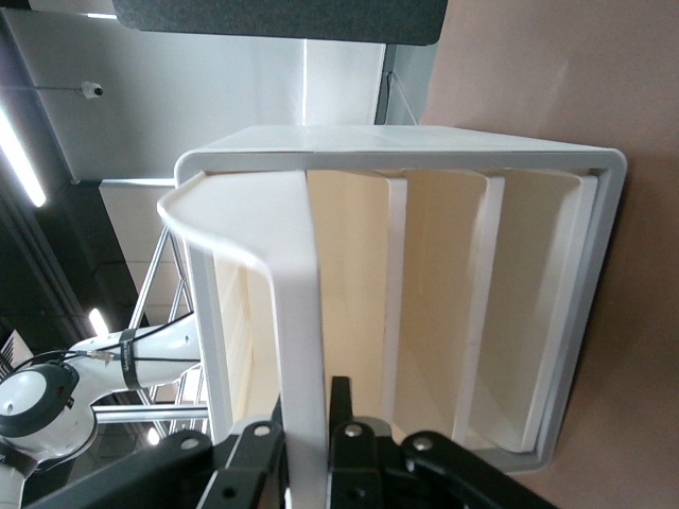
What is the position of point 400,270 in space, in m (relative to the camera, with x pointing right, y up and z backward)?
(0.041, -0.008, -0.292)

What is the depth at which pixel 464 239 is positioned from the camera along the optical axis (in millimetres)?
318

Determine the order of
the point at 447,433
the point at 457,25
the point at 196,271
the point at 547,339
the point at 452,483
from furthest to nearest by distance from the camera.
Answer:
the point at 457,25 > the point at 447,433 > the point at 547,339 > the point at 196,271 > the point at 452,483

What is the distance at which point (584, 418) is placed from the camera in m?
0.323

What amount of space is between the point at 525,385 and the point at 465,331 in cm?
8.7

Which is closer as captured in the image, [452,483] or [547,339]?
[452,483]

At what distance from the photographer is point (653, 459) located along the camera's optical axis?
261 mm

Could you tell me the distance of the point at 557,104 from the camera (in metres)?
0.354

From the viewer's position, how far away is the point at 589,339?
0.317 m

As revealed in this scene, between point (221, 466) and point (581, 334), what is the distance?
304 millimetres

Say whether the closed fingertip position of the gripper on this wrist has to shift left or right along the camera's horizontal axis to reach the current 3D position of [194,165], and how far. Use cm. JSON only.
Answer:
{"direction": "left", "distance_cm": 7.3}

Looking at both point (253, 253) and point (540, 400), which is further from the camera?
point (540, 400)

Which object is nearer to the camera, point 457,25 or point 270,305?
point 270,305

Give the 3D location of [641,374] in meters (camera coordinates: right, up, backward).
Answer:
(0.197, -0.077, -0.269)

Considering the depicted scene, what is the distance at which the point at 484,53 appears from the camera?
489 mm

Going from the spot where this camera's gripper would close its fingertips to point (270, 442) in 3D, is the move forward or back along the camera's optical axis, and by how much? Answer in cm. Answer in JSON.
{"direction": "back", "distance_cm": 5.1}

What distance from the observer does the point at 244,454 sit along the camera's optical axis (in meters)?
0.107

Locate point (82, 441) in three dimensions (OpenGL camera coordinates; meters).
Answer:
(-0.376, -0.263, -0.587)

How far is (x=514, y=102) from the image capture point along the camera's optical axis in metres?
0.424

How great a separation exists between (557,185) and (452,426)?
0.717ft

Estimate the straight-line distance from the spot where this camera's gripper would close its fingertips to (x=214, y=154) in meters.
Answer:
0.152

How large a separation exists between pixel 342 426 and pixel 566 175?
24.8cm

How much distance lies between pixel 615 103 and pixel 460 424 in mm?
278

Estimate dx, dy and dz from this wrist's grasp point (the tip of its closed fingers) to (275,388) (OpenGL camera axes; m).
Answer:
(-0.043, -0.040, -0.160)

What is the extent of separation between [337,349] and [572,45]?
1.059 ft

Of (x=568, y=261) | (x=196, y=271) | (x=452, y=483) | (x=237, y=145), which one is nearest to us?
(x=452, y=483)

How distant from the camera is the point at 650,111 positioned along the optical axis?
0.861ft
